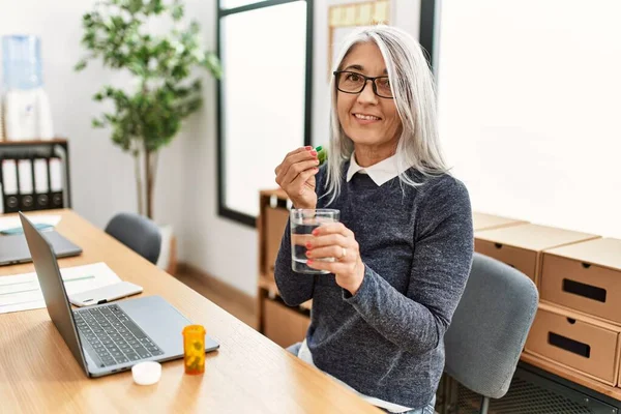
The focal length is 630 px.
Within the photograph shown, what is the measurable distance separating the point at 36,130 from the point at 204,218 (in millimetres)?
1236

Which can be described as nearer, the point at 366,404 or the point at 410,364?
the point at 366,404

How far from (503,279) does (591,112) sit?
0.85 meters

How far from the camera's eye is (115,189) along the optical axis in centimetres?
421

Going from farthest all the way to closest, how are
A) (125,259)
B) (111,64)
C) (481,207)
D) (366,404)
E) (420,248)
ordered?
1. (111,64)
2. (481,207)
3. (125,259)
4. (420,248)
5. (366,404)

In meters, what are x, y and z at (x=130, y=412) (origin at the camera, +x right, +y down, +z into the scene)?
(-0.30, 0.34, 1.04)

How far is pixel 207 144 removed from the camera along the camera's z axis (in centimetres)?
421

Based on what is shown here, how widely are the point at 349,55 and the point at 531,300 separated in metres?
0.71

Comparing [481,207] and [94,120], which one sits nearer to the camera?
[481,207]

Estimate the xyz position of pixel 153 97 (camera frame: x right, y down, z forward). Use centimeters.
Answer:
(-92, -64, 371)

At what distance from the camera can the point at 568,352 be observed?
5.73ft

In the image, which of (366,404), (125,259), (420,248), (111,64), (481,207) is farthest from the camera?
(111,64)

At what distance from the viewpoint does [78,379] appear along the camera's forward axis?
1161 millimetres

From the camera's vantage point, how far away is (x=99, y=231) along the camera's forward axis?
2.33 metres

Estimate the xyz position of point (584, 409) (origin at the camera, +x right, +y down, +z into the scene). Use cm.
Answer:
(74, 55, 172)

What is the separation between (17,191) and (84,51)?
1.06 meters

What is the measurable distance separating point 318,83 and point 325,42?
7.9 inches

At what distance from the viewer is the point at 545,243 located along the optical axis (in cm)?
190

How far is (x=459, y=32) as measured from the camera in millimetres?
2498

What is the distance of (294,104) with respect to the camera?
3.39 meters

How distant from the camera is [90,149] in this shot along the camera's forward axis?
13.4 ft

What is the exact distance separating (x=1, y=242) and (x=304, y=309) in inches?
48.5

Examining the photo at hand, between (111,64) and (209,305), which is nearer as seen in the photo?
(209,305)
